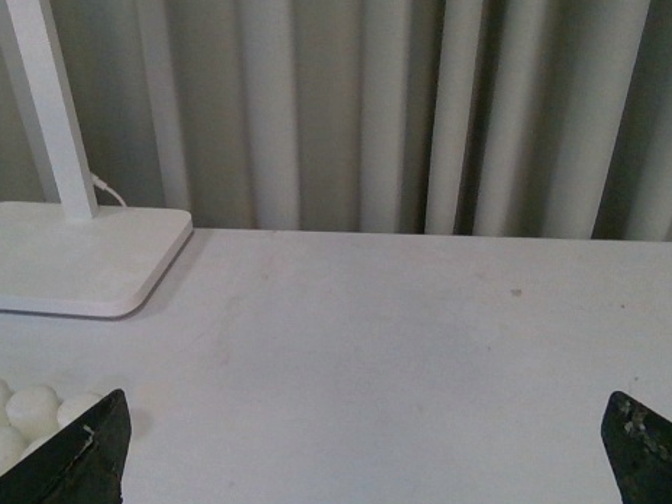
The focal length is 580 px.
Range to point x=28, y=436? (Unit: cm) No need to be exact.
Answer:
29 centimetres.
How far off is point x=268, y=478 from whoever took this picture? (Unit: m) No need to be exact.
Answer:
0.29 metres.
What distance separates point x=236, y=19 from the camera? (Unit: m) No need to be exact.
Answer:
0.51 metres.
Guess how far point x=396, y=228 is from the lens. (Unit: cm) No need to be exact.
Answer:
57 centimetres.
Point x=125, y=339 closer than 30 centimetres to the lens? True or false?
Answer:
False.
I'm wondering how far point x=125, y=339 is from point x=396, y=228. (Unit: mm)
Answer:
285 millimetres.
